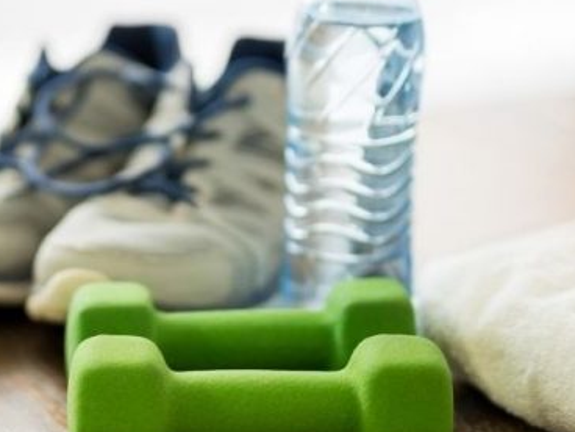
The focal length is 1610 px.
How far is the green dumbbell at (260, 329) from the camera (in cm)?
104.7
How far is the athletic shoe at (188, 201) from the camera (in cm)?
121.6
